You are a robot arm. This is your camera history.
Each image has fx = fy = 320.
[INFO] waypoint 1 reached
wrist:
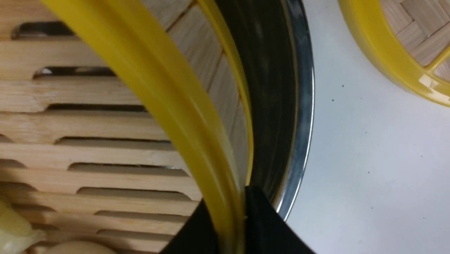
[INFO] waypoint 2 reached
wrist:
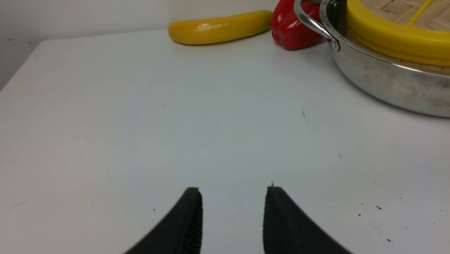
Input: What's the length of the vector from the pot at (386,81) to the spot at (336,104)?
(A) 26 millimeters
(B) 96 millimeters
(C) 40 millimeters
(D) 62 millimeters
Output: (D)
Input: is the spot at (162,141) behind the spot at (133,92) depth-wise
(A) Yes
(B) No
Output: (B)
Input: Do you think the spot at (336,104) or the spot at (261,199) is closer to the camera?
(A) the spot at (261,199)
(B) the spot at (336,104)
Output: (A)
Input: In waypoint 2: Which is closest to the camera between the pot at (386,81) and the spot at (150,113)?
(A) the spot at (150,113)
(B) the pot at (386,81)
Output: (B)
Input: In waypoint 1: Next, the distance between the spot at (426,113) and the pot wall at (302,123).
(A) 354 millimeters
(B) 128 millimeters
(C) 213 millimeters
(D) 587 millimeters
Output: (B)
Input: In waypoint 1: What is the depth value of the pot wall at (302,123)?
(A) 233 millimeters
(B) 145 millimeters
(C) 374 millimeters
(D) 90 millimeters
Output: (B)
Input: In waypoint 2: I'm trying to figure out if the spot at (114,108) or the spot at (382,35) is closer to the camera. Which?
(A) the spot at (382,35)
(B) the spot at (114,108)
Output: (A)
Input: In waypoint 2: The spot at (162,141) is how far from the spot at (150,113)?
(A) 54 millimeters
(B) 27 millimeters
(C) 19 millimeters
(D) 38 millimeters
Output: (A)
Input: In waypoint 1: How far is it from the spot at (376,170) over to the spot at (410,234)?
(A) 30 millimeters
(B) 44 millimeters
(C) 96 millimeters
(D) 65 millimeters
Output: (D)
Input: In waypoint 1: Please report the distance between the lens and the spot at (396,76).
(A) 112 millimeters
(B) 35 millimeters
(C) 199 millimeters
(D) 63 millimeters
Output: (C)
